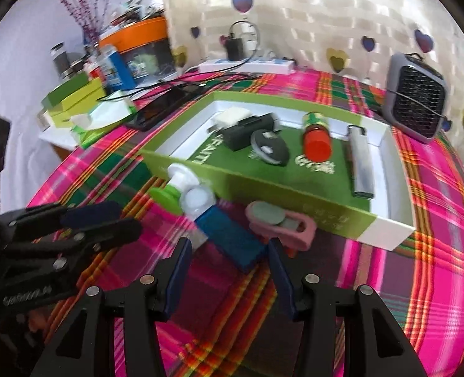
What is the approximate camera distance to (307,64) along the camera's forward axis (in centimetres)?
42.4

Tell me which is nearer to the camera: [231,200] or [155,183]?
[231,200]

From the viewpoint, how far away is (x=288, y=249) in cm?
12.6

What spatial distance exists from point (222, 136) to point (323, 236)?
15.4 centimetres

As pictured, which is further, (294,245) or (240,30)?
(240,30)

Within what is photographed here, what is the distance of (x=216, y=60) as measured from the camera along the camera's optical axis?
1.515 feet

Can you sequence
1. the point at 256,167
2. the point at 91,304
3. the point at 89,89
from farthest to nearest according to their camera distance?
the point at 89,89
the point at 256,167
the point at 91,304

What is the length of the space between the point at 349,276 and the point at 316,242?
0.04m

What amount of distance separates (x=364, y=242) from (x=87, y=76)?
68.4 centimetres

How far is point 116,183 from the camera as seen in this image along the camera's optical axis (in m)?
0.20

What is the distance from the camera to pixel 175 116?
287 mm

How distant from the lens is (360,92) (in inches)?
12.58

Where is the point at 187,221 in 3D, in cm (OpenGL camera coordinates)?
(-3.6, -2.7, -15.2)

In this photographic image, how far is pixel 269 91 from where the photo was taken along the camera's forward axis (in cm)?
30.4

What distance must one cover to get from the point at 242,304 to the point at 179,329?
1.76 inches

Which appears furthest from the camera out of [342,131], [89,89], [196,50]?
[196,50]

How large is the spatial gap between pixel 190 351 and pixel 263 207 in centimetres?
10.9

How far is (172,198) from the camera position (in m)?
0.14

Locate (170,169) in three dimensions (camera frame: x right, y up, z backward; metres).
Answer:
(-0.051, 0.016, -0.151)

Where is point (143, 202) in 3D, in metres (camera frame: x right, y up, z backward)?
(-0.085, -0.013, -0.170)

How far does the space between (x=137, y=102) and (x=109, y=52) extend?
10.81 inches

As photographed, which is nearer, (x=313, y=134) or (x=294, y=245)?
(x=294, y=245)

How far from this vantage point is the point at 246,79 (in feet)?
1.22
